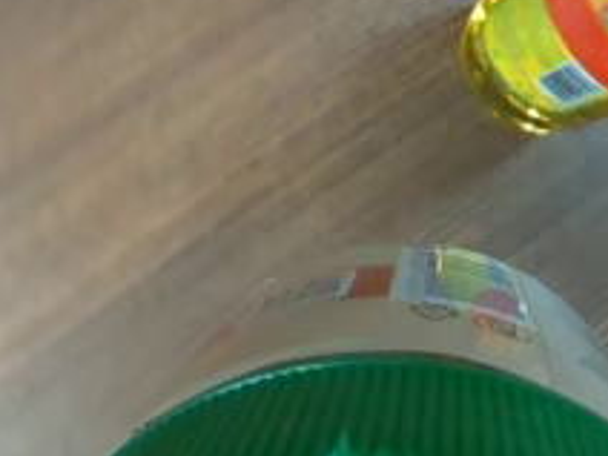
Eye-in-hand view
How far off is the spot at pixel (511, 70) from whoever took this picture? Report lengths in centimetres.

It's 34.1 centimetres away.

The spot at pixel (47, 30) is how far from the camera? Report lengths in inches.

13.9 inches, roughly.

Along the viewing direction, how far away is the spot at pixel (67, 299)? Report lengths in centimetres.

The spot at pixel (67, 299) sits about 34.6 centimetres away.

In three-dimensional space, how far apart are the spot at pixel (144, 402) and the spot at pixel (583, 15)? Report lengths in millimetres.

Just about 204 millimetres.

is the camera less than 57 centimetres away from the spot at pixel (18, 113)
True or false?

True

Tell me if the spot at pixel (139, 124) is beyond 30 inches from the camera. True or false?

False

